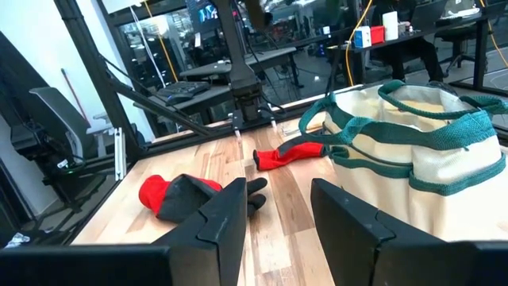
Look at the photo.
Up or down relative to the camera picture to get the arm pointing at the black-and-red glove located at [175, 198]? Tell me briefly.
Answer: The answer is down.
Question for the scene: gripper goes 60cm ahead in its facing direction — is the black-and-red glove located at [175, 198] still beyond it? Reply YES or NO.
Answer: NO
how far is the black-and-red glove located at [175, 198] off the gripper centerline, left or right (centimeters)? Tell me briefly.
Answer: It comes to 15.4cm to the left.
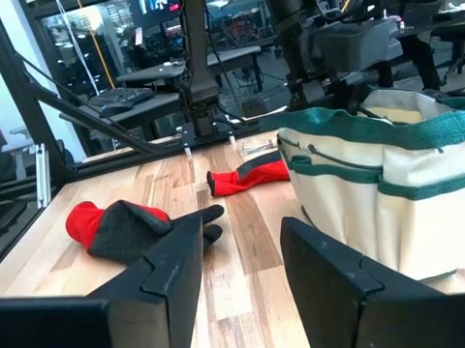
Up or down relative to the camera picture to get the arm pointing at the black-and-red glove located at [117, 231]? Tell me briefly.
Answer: The answer is down.
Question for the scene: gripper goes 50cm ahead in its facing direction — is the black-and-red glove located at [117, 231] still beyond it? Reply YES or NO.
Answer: NO
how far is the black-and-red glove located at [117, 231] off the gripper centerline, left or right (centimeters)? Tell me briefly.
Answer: It comes to 14.9cm to the left.
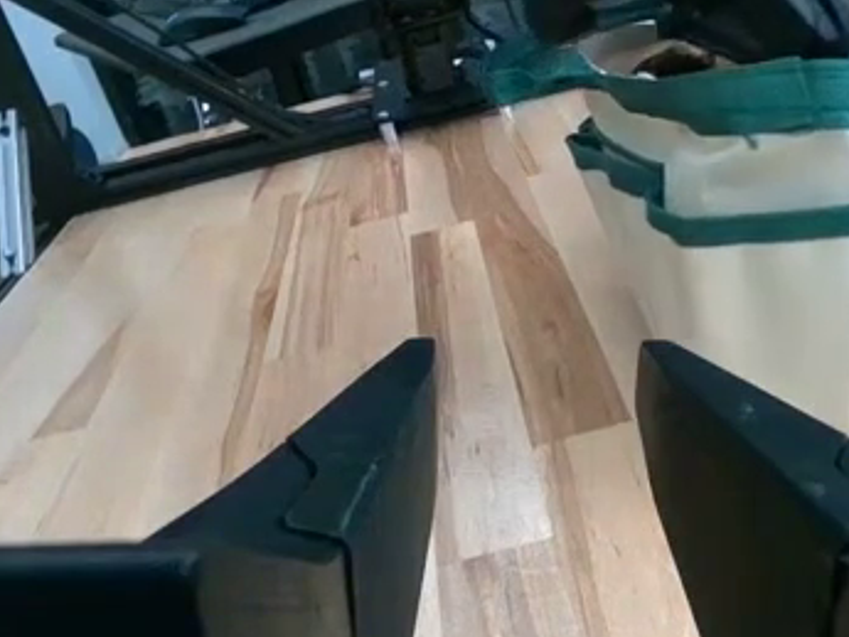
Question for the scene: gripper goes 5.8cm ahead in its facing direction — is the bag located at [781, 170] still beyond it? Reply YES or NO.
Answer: YES
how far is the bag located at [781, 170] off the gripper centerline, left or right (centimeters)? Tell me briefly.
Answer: It comes to 7.6cm to the right.
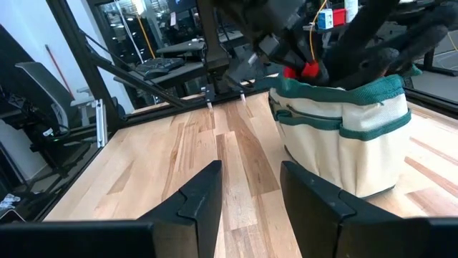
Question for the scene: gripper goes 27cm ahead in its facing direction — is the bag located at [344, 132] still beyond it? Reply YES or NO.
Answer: NO
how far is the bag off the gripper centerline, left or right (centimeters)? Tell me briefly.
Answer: It comes to 10.6cm to the right.
